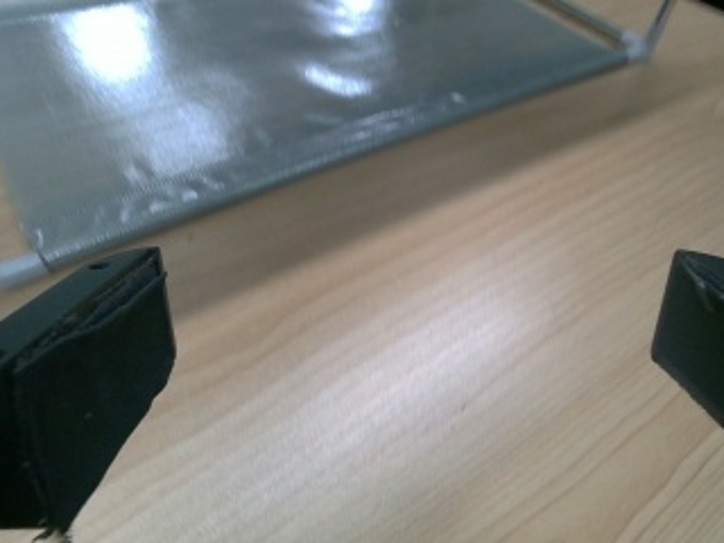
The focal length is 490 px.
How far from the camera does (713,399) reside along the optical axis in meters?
0.075

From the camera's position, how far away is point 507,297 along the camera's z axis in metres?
0.230

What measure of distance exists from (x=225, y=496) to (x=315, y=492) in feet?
0.101

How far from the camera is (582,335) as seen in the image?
21.9 centimetres

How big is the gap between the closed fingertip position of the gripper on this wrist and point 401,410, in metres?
0.104

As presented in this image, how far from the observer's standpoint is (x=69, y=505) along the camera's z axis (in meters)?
0.065

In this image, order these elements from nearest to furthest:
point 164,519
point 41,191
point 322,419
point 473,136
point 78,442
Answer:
point 78,442 → point 164,519 → point 322,419 → point 41,191 → point 473,136

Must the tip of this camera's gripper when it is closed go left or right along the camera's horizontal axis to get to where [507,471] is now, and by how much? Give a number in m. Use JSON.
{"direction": "right", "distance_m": 0.045}

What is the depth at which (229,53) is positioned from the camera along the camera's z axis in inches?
13.73

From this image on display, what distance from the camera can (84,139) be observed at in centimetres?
28.1

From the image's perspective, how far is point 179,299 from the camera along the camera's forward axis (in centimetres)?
22.0

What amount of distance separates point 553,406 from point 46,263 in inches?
8.95

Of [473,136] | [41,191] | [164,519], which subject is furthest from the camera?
[473,136]

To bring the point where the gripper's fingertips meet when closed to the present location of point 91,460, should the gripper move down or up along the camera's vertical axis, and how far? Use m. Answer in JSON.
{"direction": "down", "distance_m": 0.031}

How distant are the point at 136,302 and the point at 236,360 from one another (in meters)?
0.129

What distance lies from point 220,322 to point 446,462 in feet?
0.359

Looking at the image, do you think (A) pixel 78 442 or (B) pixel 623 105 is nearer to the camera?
(A) pixel 78 442

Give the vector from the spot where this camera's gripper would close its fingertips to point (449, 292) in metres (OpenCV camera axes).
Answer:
(0.032, 0.015, 0.122)

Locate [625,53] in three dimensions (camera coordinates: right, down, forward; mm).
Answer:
(214, -178, 388)

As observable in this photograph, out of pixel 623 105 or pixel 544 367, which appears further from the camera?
pixel 623 105

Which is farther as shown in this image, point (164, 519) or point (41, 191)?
point (41, 191)

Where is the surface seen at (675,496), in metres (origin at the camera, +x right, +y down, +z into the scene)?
(0.117, 0.084, 0.176)

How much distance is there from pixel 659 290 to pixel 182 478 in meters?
0.230

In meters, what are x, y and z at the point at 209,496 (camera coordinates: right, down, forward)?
(-0.052, 0.077, 0.170)

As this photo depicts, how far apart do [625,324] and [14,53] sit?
405 mm

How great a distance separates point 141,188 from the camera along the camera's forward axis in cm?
25.9

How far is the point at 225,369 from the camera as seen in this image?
200 mm
